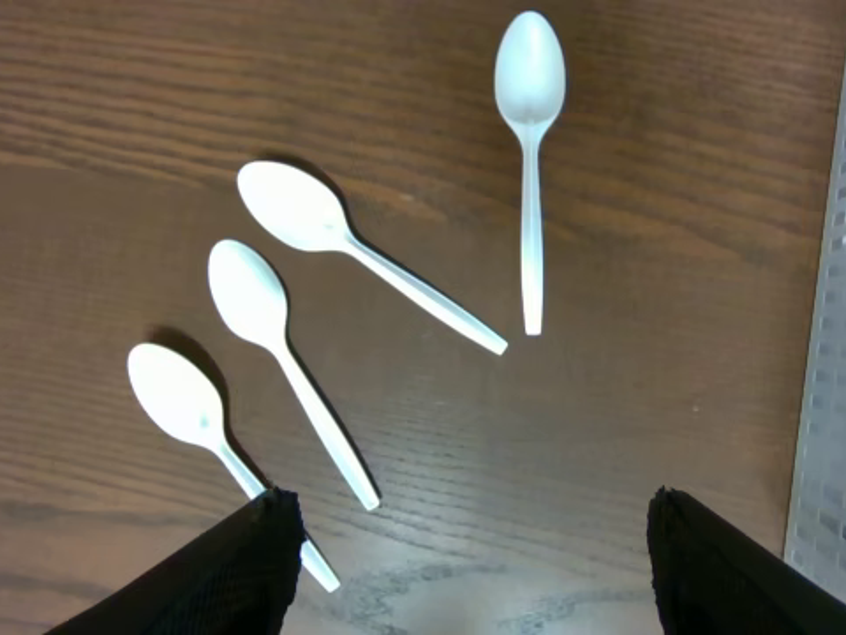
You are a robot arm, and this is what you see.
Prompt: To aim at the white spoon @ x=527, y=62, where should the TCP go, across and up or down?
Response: 31 mm to the right, then 61 mm up

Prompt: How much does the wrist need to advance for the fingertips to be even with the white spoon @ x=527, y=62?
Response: 257 mm

